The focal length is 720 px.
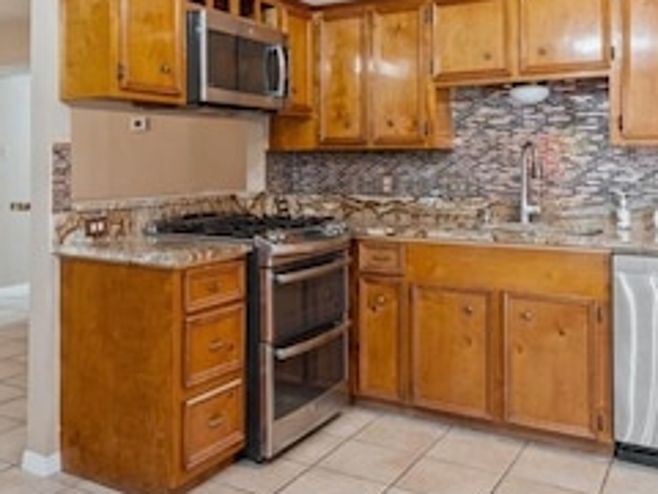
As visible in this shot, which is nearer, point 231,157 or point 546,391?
point 546,391

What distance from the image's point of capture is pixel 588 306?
3217 millimetres

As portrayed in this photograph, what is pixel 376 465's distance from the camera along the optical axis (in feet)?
10.3

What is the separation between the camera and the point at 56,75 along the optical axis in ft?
9.52

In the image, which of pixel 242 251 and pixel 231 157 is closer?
pixel 242 251

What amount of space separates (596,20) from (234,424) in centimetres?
247

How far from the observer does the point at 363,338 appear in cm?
373

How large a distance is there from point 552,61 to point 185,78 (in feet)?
5.79

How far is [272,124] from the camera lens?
14.3 feet

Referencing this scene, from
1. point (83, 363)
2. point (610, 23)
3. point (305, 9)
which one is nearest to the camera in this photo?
point (83, 363)

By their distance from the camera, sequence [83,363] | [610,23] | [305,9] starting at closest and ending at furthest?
[83,363], [610,23], [305,9]

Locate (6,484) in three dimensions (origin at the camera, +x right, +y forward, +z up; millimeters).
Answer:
(-1299, 2847, -943)

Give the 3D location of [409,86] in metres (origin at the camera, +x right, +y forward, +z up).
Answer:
(0.42, 3.90, 0.88)

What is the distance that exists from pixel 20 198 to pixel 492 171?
4889mm

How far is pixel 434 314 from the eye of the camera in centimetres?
356

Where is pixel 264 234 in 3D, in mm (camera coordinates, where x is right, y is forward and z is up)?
(-299, 3191, 62)

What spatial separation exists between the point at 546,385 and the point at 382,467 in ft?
2.74

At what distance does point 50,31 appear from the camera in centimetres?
287

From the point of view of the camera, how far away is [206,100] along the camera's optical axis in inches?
128

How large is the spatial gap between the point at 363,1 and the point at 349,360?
1964 mm

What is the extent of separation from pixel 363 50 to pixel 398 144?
0.57 meters

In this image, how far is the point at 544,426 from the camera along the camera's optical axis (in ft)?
11.0
